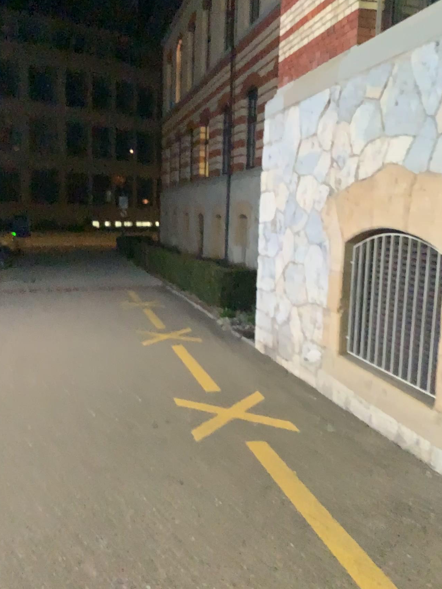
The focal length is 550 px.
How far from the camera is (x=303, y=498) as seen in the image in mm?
3131

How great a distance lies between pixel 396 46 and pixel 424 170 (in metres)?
0.98

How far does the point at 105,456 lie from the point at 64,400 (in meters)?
1.30

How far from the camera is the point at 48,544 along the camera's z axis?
2.68 metres

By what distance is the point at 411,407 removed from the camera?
12.4 ft

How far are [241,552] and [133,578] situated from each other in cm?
51

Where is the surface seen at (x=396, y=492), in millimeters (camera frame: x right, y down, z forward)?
(999, 1129, 3189)

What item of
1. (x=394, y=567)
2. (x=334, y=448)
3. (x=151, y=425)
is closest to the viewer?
(x=394, y=567)

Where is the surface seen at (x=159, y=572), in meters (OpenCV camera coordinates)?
(-0.27, 1.23, 2.47)

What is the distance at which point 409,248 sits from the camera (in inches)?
155

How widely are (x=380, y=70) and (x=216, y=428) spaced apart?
2926mm

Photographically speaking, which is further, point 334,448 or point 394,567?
point 334,448

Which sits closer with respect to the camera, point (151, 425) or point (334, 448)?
point (334, 448)

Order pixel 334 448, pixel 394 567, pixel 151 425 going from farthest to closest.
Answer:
pixel 151 425 → pixel 334 448 → pixel 394 567

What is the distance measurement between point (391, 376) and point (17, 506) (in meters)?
2.67

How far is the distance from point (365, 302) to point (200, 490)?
6.72 feet

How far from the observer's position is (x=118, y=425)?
424 cm

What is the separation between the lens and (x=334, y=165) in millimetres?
4737

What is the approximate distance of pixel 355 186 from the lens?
14.5 ft

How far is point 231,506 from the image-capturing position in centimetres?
306

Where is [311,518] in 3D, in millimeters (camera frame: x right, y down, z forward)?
(469, 1164, 2907)

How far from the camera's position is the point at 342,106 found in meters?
4.58
